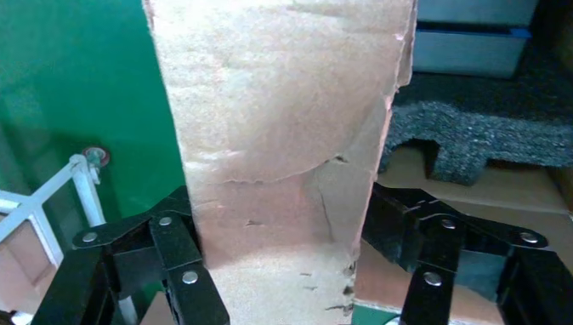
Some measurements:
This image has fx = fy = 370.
Where in the image do you see a grey-blue block, and how far from the camera (in millimetres)? Don't guess: give "None" if it isn't shown. Answer: 478,35, 335 millimeters
How far away from the viewer does the spot at 323,237 sit (millimetres)? Reply in plain English. Answer: About 126 millimeters.
